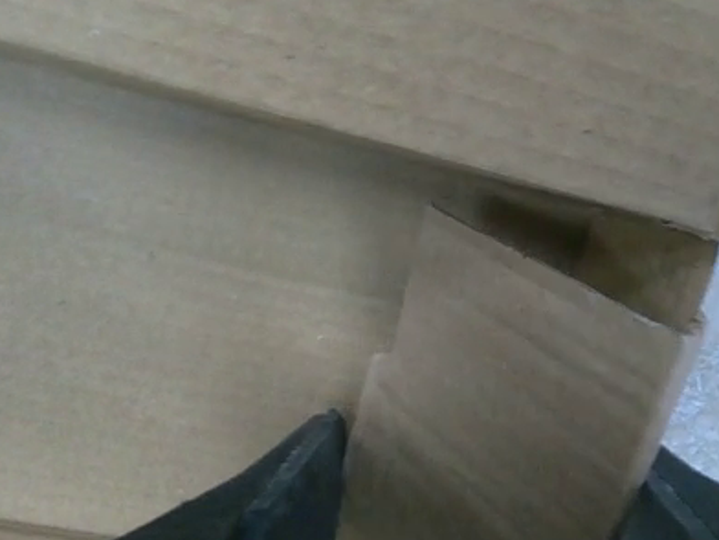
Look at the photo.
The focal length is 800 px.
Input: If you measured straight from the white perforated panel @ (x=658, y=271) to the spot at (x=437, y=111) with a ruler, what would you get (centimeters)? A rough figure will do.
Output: I can't answer that: there isn't a white perforated panel in the photo.
